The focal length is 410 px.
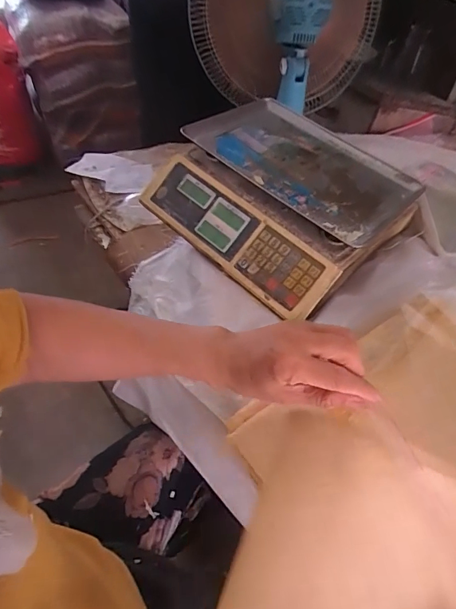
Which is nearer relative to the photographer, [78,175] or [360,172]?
[360,172]

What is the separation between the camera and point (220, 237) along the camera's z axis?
1.971 feet

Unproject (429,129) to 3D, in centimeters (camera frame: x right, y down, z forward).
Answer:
(50.0, -43.4, 101.2)

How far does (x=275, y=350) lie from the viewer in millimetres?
303

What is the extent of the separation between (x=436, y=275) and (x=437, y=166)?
400 millimetres

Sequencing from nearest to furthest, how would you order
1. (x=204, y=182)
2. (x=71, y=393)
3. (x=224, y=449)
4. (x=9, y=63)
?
(x=224, y=449)
(x=204, y=182)
(x=71, y=393)
(x=9, y=63)

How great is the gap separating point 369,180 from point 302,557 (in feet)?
1.76

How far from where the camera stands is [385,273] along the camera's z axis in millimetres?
583

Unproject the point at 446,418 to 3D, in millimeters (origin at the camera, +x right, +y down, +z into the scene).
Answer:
(220, 115, 410)

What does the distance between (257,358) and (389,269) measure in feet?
1.18

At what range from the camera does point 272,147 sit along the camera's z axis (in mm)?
670

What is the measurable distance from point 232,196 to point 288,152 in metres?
0.13

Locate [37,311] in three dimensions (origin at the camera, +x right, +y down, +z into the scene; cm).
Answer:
(-17.0, 0.6, 36.3)

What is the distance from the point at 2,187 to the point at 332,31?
1.40 m

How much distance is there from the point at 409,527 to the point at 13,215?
1674 mm

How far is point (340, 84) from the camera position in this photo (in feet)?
3.28

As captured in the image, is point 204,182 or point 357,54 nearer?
point 204,182

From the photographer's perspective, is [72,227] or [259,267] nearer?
[259,267]

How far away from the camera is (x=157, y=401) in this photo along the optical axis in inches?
22.26

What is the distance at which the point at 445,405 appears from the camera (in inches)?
16.59

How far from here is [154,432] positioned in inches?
22.91

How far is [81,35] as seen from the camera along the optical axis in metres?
1.40

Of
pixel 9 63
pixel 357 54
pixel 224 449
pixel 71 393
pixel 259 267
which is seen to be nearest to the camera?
pixel 224 449
